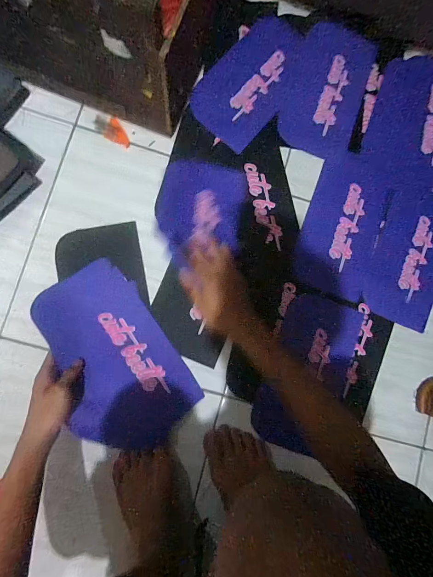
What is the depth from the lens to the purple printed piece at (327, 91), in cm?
60.2
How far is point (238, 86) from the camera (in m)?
0.586
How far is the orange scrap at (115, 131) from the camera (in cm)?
55.1
